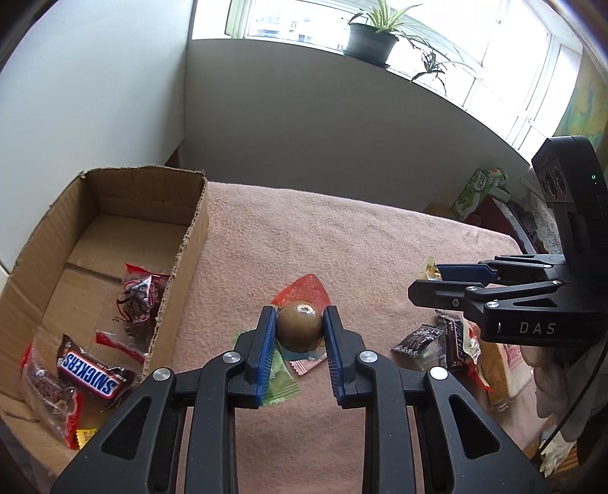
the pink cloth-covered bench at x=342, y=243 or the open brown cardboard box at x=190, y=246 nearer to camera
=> open brown cardboard box
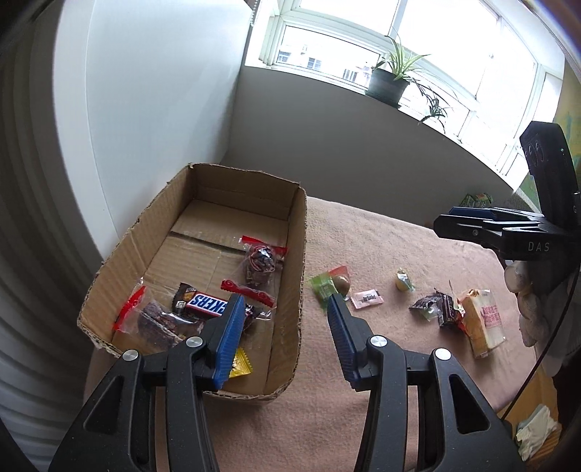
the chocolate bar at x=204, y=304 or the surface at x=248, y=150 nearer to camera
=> chocolate bar at x=204, y=304
